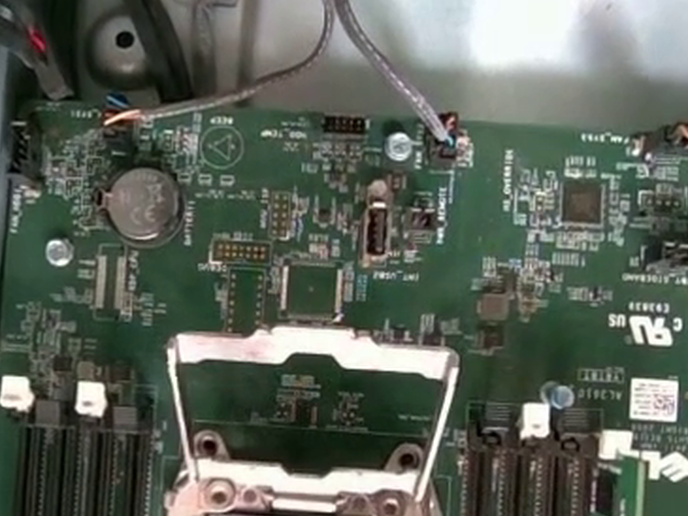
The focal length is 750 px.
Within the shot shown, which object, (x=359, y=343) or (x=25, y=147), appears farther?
(x=25, y=147)

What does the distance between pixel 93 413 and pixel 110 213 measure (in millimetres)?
56

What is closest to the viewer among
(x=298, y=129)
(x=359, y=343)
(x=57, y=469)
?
(x=359, y=343)

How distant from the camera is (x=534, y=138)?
22.0 centimetres

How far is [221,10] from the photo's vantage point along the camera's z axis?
0.786 ft

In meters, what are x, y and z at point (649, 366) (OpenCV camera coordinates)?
(0.085, 0.030, 0.212)

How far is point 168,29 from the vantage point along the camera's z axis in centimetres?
23.5

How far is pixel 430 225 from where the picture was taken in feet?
0.681

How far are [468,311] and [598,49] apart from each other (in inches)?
3.67

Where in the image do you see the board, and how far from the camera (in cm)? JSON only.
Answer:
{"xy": [251, 219], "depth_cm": 21.4}

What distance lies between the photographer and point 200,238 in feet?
0.696

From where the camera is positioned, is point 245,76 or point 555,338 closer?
point 555,338

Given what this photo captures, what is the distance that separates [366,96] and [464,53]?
0.033 m

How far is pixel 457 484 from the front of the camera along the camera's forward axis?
20.3 cm

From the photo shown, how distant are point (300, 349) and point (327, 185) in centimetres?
7.2

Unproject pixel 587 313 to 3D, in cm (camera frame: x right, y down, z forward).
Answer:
(6.7, 1.6, 21.3)

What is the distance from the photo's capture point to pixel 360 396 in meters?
0.206

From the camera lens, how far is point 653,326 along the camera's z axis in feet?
0.700
